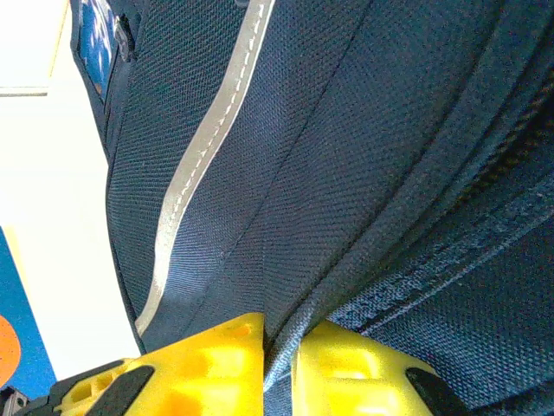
Checking the spot at pixel [322, 228] against the spot at pixel [145, 295], the one with less depth is the spot at pixel [322, 228].
Looking at the spot at pixel [84, 393] and the spot at pixel [502, 193], the one further back is the spot at pixel [84, 393].
The depth of the spot at pixel [91, 224] is 26.1 inches.
The distance of the spot at pixel [145, 295] from the spot at pixel [502, 193] is about 6.7 inches.
The camera is separated from the spot at pixel [137, 365] by 2.5 inches.
The spot at pixel [507, 348] appears at a camera distance of 2.7 inches.
